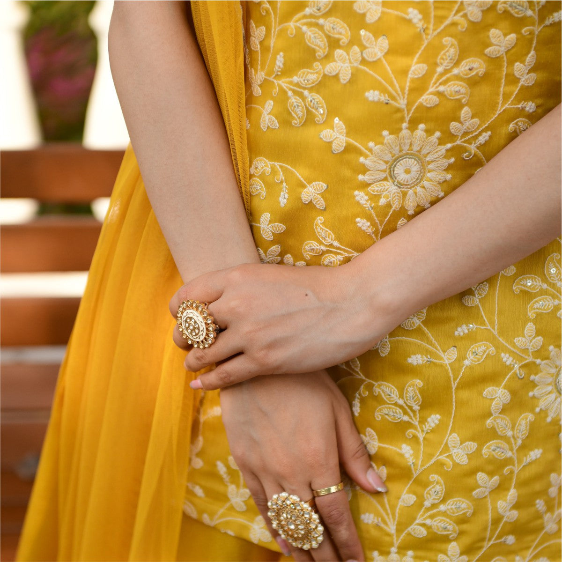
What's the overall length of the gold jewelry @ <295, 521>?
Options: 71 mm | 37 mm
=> 37 mm
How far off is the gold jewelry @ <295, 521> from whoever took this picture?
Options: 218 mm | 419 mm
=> 419 mm
